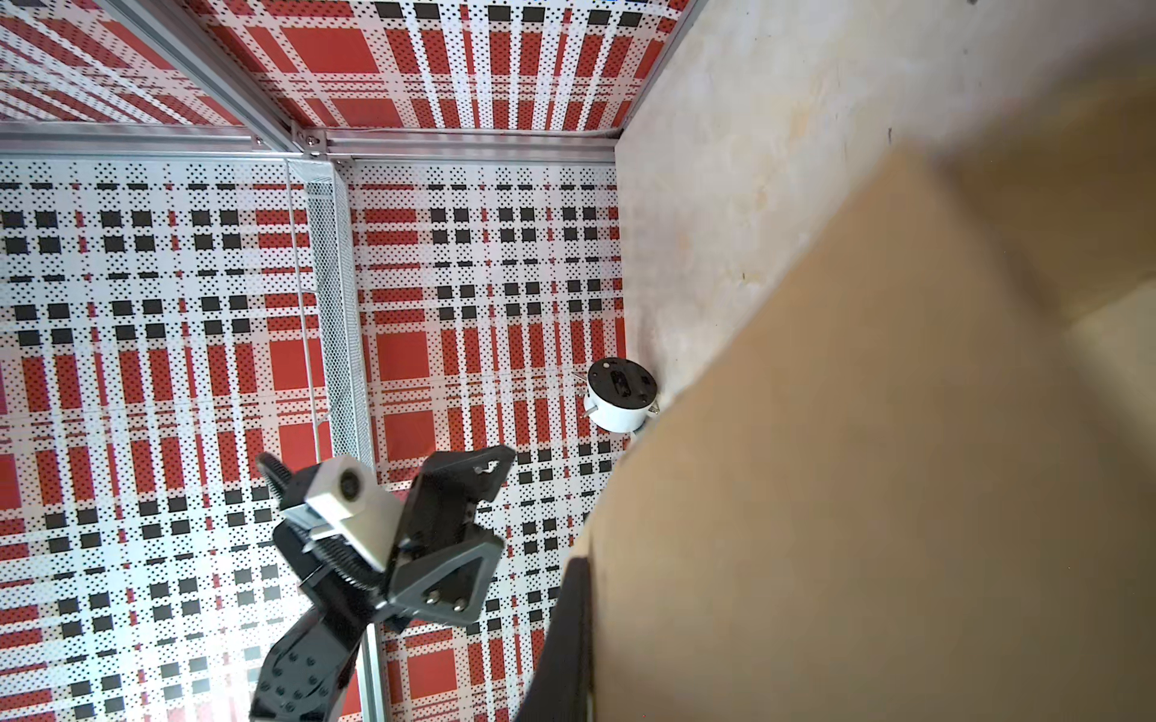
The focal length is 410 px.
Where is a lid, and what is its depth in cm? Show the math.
Location: (620, 382)
Endpoints: (590, 367), (655, 398)
Span in the image = sqrt((655 - 590)^2 + (398 - 367)^2) = 72 px
True span: about 8.5 cm
Depth = focal length * true span / span in the image = 410 * 8.5 / 72 = 48.4 cm
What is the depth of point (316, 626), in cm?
32.6
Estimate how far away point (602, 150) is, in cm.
64.0
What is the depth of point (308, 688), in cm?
32.4
